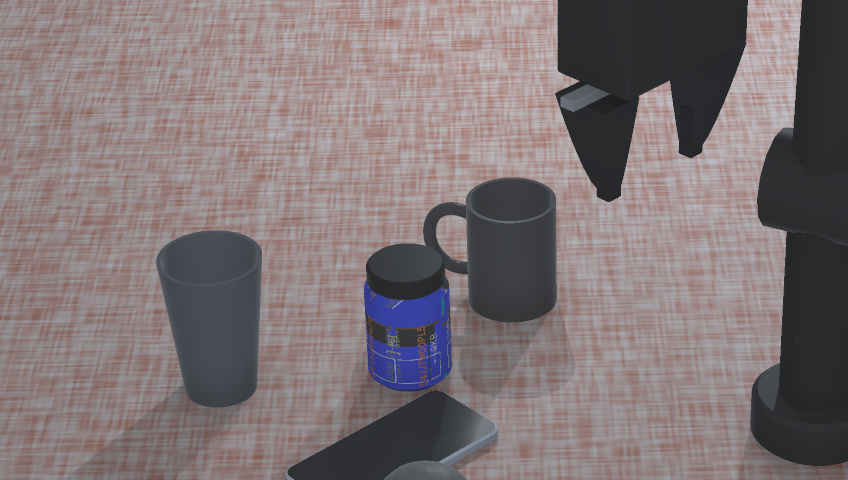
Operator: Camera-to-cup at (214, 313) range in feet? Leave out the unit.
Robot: 5.6
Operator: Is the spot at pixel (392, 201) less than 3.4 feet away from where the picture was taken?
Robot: No.
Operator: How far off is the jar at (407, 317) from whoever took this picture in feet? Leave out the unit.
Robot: 5.7
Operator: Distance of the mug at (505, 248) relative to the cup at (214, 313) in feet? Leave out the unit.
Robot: 0.8
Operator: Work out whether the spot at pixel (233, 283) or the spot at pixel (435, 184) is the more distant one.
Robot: spot at pixel (435, 184)
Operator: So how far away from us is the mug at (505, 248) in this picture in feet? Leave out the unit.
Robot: 5.9
